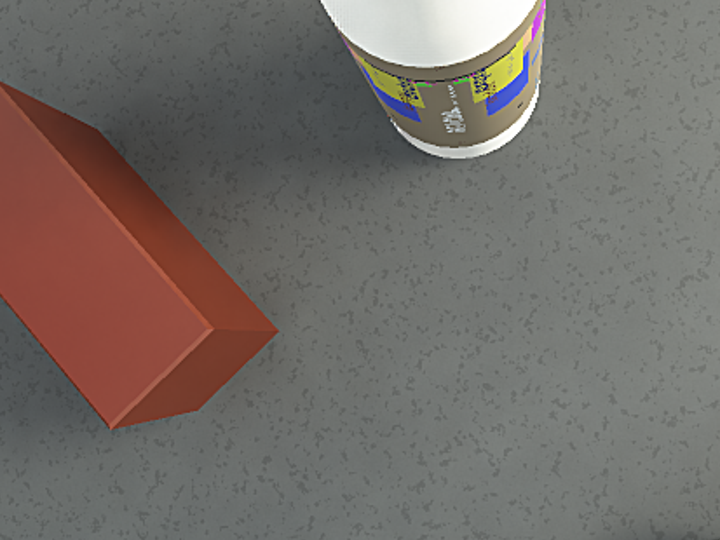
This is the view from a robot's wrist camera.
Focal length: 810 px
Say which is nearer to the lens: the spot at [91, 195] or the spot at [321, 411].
the spot at [91, 195]

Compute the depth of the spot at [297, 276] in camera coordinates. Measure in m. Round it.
0.26 meters

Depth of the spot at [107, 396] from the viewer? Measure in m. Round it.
0.21 meters

